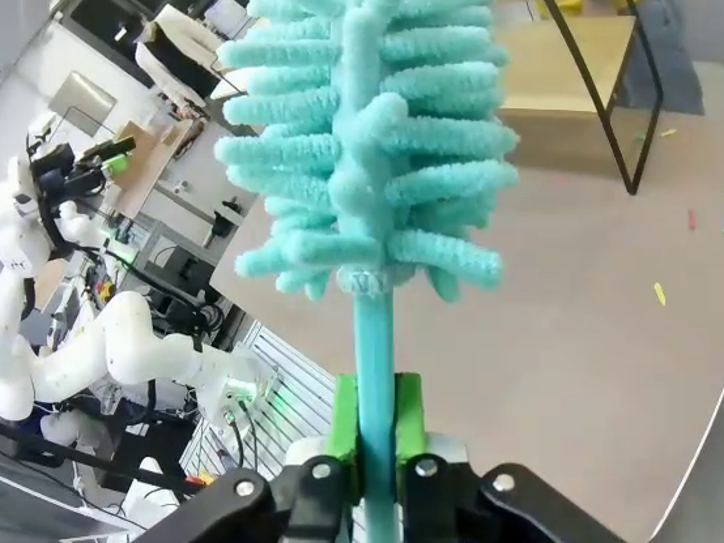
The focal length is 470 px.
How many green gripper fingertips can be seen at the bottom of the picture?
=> Two
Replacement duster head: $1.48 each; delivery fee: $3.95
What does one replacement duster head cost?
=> $1.48
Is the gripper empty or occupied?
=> Occupied
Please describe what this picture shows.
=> A gripper with green fingertips holds a fluffy teal duster by its handle in a cluttered workspace, with a white robot arm on the left and a wide brownish surface on the right.
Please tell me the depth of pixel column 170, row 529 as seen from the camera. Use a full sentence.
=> From the lens, pixel column 170, row 529 is about 7.7 cm away.
